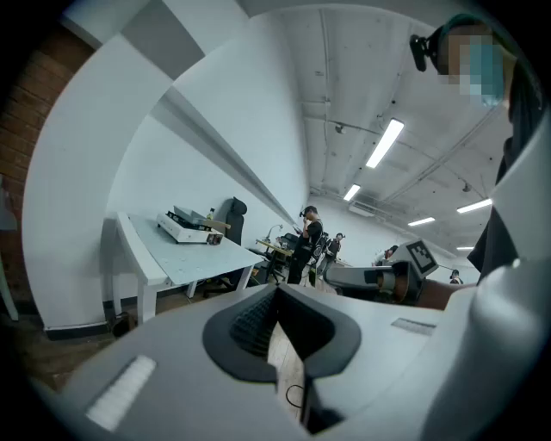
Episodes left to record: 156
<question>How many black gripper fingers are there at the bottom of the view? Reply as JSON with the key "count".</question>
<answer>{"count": 2}</answer>
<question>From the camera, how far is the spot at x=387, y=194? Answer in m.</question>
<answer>3.31</answer>
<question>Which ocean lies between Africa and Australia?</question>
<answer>The Indian Ocean</answer>
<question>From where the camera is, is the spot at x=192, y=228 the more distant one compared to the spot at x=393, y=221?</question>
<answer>No</answer>
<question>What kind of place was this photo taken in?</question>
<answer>It is a large indoor room with white walls, a white ceiling and several people working.</answer>
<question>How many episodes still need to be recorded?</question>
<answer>There are 156 episodes left to record.</answer>
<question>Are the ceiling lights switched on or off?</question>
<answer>Switched on</answer>
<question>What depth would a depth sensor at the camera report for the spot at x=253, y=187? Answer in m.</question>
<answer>1.69</answer>
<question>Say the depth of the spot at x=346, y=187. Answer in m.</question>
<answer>4.06</answer>
